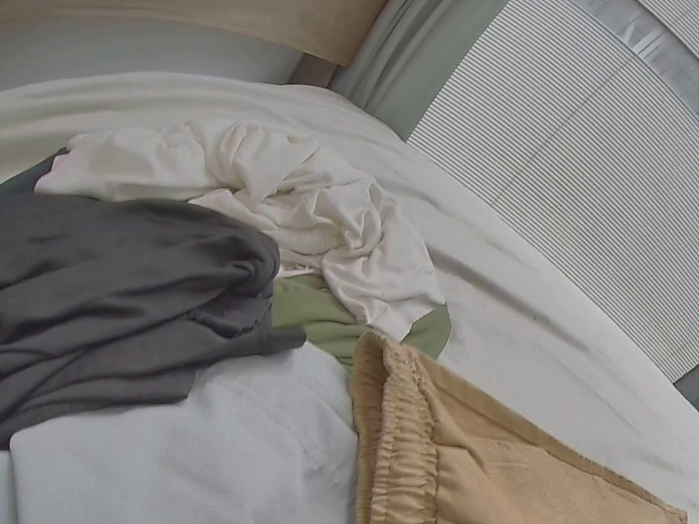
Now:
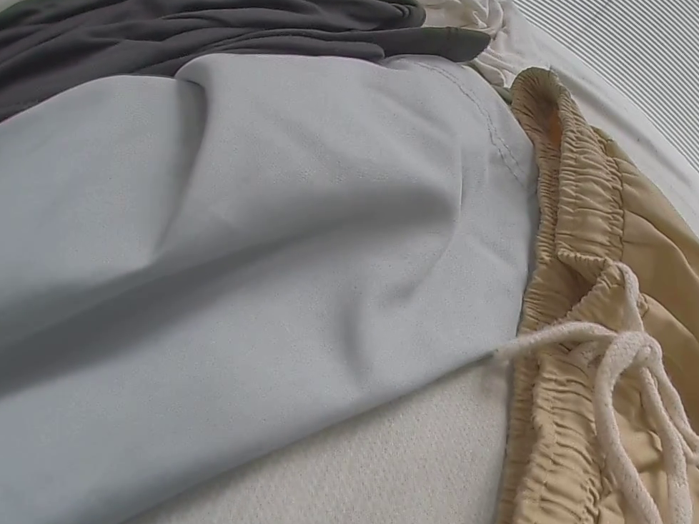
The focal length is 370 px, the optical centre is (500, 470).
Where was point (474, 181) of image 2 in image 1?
[285, 514]
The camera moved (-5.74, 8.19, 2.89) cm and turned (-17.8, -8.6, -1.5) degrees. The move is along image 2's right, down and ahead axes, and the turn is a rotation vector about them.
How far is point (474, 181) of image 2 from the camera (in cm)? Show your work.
In image 1: (285, 514)
Lens distortion: too large to triangulate
Depth by eye ≈ 11.8 cm
